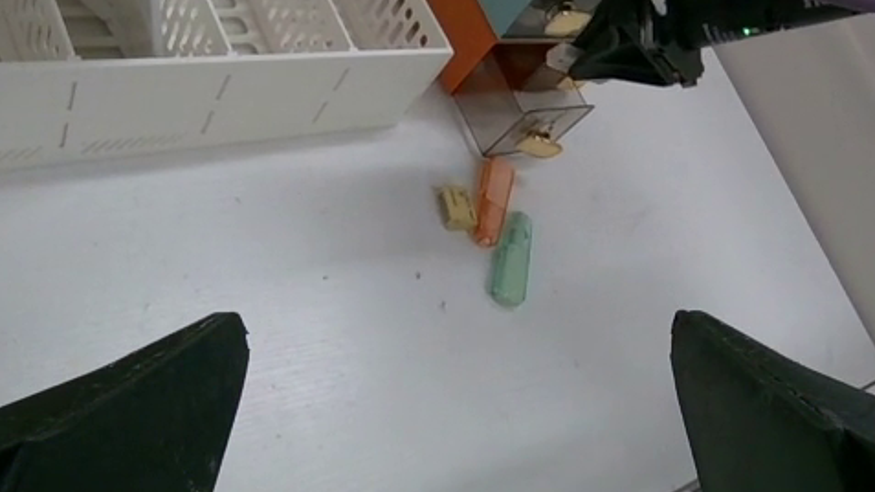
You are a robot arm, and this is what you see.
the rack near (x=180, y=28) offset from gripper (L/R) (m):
0.174 left
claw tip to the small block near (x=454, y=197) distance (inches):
15.7
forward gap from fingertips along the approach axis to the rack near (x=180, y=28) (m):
0.292
